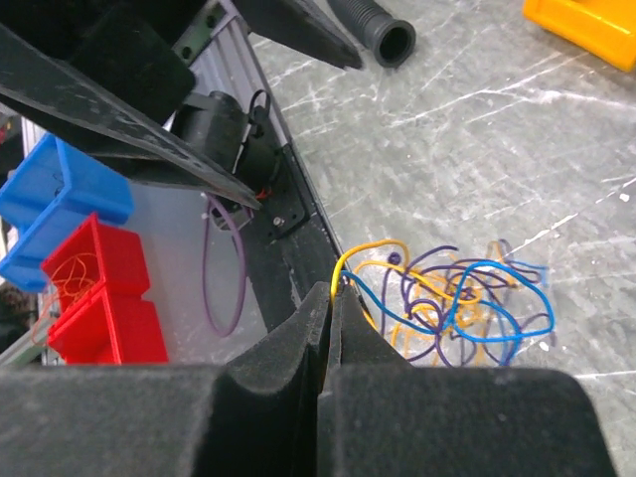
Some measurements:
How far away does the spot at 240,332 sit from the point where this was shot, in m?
The spot at 240,332 sits about 0.54 meters away.

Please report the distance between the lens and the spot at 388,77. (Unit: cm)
Depth: 51 centimeters.

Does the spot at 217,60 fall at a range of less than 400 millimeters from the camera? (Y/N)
N

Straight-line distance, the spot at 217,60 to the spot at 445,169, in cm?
Roughly 45 centimeters in a straight line.

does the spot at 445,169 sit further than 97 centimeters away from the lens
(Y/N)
N

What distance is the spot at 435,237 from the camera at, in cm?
Roughly 43 centimeters.

